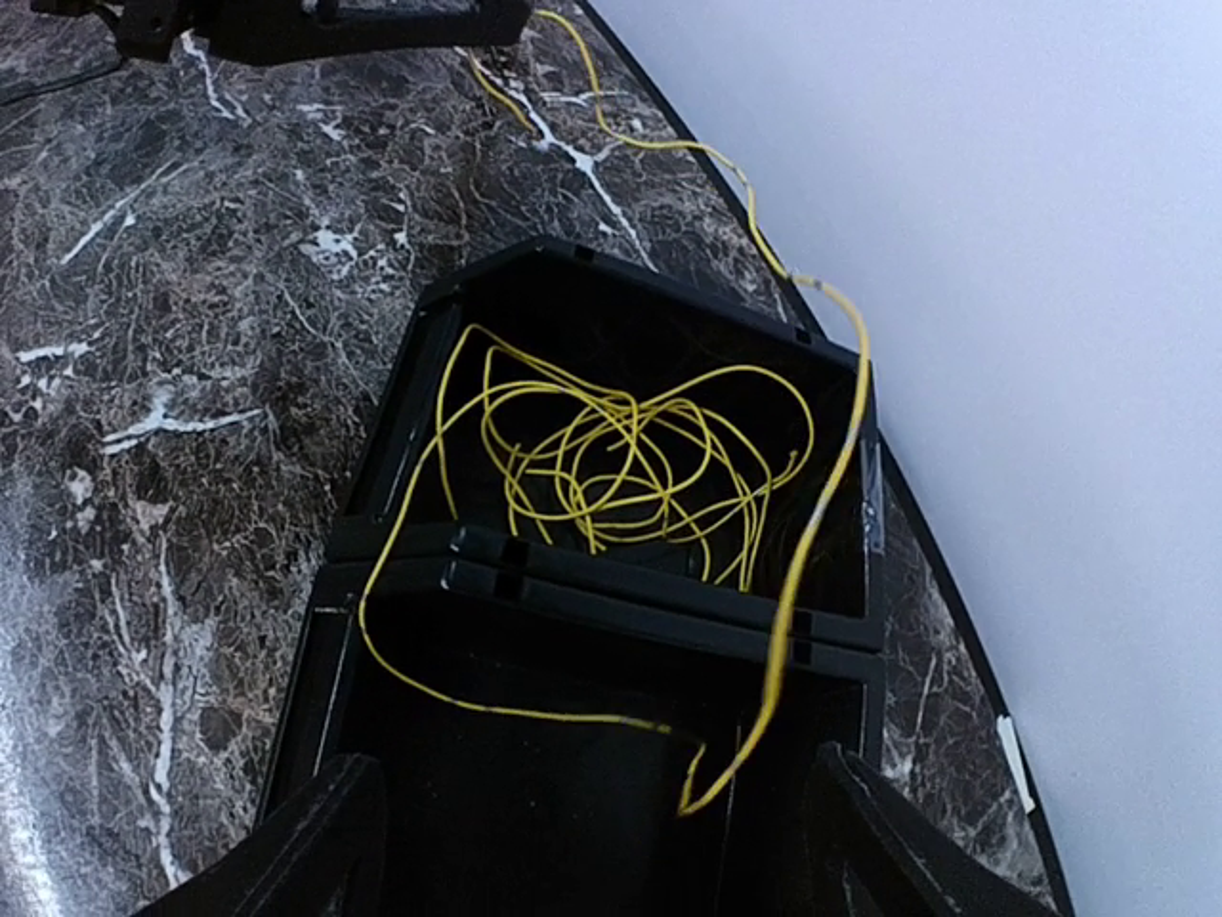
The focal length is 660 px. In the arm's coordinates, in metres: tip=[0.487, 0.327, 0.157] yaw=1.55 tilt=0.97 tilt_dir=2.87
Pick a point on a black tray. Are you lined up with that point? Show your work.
Black tray: at (621, 325)
Where the gripper would land if it went straight down: (467, 779)
Offset right in the picture ≈ 0.039 m
Offset up in the picture ≈ 0.162 m
Picture right, in the arm's axes = (cos(yaw), sin(yaw)) = (cos(1.55), sin(1.55)) = (0.021, 1.000)
Picture up, in the arm's axes = (-sin(yaw), cos(yaw)) = (-1.000, 0.021)
Move = offset right * picture right + offset up * picture up = 0.039 * (0.021, 1.000) + 0.162 * (-1.000, 0.021) = (-0.161, 0.042) m
New position = tip + move = (0.487, 0.327) + (-0.161, 0.042) = (0.326, 0.369) m
Distance to move = sqrt((-0.161)^2 + 0.042^2) = 0.166 m
Lined up (within 0.02 m)? 0.166 >= 0.02, so no
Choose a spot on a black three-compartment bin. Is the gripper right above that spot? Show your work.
Black three-compartment bin: at (520, 816)
Where the gripper would land if it went straight down: (467, 779)
Offset right in the picture ≈ 0.019 m
Offset up in the picture ≈ -0.013 m
Picture right, in the arm's axes = (cos(yaw), sin(yaw)) = (cos(1.55), sin(1.55)) = (0.021, 1.000)
Picture up, in the arm's axes = (-sin(yaw), cos(yaw)) = (-1.000, 0.021)
Move = offset right * picture right + offset up * picture up = 0.019 * (0.021, 1.000) + (-0.013) * (-1.000, 0.021) = (0.013, 0.019) m
New position = tip + move = (0.487, 0.327) + (0.013, 0.019) = (0.500, 0.346) m
Distance to move = sqrt(0.013^2 + 0.019^2) = 0.023 m
Lined up (within 0.02 m)? 0.023 >= 0.02, so no
